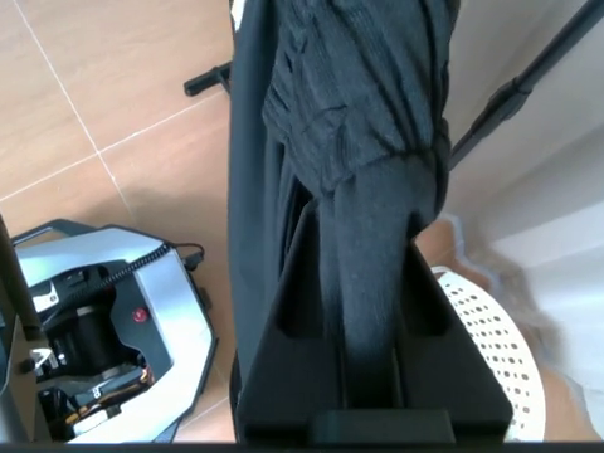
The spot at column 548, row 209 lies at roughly 0.853 m from the camera.
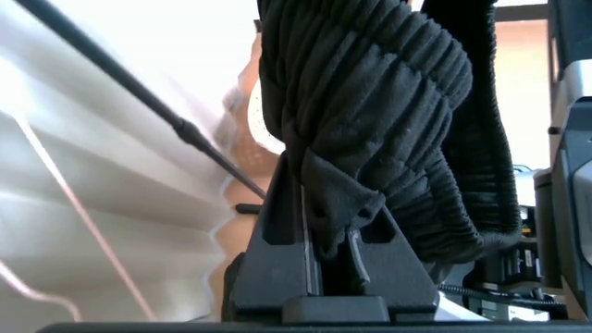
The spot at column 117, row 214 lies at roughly 0.837 m from the camera.
